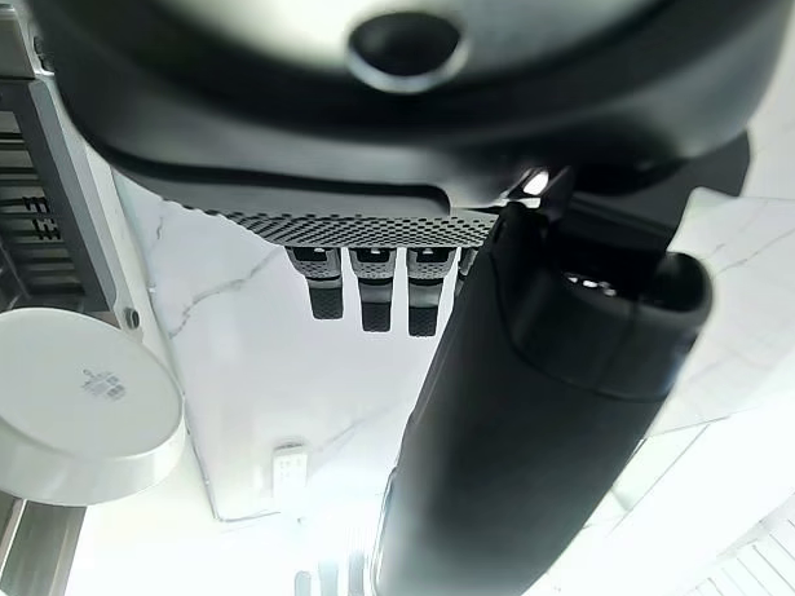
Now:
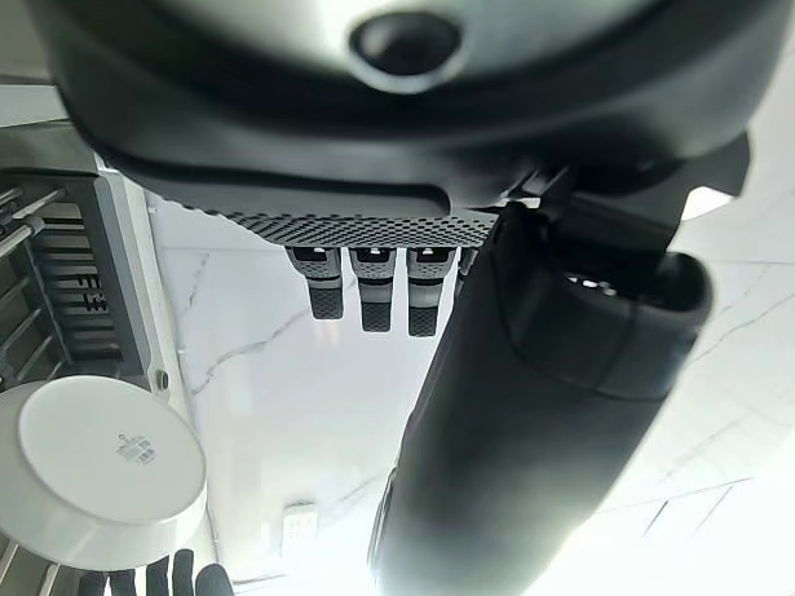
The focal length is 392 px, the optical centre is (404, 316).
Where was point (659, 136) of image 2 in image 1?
on the gripper
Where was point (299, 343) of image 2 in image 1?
[280, 283]
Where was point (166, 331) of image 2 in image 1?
[134, 268]
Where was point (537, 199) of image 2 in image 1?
on the gripper
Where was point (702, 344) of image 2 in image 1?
hidden
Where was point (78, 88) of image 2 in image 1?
on the gripper
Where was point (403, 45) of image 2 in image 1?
on the gripper
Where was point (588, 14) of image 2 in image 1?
on the gripper
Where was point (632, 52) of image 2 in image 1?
on the gripper
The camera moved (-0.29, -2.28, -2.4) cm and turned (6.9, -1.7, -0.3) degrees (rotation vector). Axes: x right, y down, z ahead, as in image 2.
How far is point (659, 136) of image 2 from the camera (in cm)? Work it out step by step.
Same point in image 1: it moves with the camera, so can't triangulate
Depth ≈ 5.2 cm
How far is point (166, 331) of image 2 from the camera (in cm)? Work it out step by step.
Same point in image 1: (134, 268)
Lens distortion: small
Corrected for the turn = (134, 268) rotated by (-6.9, 1.7, 0.3) degrees = (153, 315)
Disparity in y = 315 - 331 = -16 px
Pixels from centre = 315 - 316 = -1 px
Depth = (focal length · move down - pixels from centre · move ahead) / disparity = (392 · (-2.28) - (-1) · (-2.4)) / (-16) = (-893.76 - 2.4) / (-16) = -896.16 / (-16) = 56.0 cm
